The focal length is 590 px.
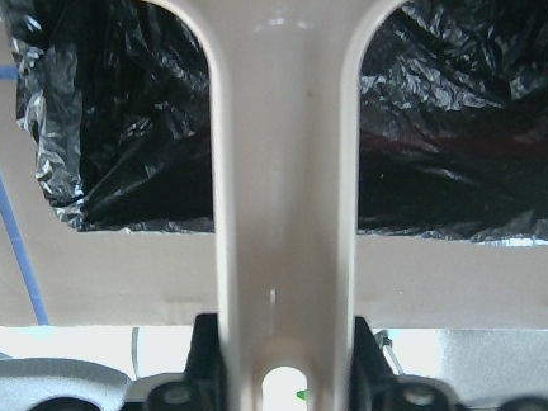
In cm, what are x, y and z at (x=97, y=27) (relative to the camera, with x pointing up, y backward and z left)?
(9.5, -30.9, 9.4)

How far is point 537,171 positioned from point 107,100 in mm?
237

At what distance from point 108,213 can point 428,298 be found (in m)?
0.28

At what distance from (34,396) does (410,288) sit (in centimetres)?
88.9

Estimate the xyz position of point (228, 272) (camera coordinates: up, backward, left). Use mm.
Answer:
(-15, -132, 10)

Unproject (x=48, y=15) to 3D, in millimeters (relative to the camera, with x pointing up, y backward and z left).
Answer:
(100, -305, 119)

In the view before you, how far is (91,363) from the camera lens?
110.1cm

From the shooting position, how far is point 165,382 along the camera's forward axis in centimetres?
11.2

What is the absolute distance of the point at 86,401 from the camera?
103 mm

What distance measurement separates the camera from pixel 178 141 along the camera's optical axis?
1.089 feet

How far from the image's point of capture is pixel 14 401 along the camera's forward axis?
43.41 inches

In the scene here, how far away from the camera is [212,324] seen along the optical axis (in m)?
0.14

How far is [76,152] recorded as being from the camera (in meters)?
0.32

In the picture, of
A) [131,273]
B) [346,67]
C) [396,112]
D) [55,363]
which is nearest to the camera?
[346,67]

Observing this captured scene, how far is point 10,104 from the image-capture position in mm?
397

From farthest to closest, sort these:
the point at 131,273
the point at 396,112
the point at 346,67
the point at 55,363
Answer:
1. the point at 55,363
2. the point at 131,273
3. the point at 396,112
4. the point at 346,67

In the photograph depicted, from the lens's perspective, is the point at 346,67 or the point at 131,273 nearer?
the point at 346,67

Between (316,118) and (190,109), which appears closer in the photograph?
(316,118)

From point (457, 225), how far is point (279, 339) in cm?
21.8

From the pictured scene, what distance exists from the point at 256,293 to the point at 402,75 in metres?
0.22

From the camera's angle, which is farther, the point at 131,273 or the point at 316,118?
the point at 131,273

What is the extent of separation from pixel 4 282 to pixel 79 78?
0.23m

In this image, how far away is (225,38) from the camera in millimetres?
122
